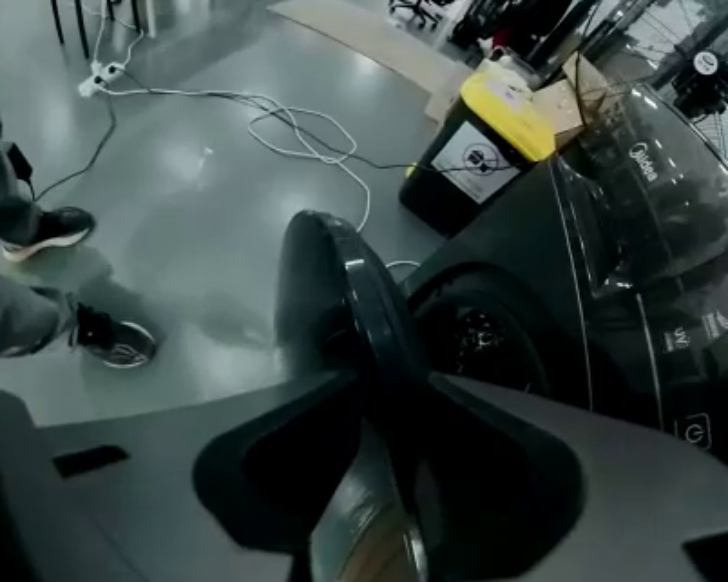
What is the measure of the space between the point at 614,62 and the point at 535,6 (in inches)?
42.07

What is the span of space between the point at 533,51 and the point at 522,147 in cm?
247.9

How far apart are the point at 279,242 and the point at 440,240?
647 millimetres

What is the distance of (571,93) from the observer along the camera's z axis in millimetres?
862

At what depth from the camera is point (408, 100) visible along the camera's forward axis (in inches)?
55.89

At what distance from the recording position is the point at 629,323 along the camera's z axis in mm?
128

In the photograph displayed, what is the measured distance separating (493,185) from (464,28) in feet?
10.548

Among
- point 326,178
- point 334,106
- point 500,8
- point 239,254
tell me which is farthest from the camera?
point 500,8

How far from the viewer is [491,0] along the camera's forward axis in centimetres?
198.0

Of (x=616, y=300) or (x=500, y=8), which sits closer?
(x=616, y=300)

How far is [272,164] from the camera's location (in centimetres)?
94.6

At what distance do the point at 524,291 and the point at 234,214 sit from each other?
871 millimetres

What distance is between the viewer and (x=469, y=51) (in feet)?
7.658

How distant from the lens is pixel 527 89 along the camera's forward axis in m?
0.857

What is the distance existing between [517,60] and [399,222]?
1175 millimetres

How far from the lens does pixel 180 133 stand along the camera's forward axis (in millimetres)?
847

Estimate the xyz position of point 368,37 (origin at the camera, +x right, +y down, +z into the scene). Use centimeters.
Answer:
(-1.5, -195.2, 159.9)

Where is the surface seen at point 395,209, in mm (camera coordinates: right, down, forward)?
(127, -332, 1080)

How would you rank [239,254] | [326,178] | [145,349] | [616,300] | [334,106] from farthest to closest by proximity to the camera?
[334,106]
[326,178]
[239,254]
[145,349]
[616,300]

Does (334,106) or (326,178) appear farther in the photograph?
(334,106)

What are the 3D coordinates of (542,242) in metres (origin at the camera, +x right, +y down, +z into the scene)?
(0.170, -0.043, 0.227)

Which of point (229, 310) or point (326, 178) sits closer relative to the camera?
point (229, 310)

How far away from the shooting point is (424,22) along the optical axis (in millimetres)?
2230
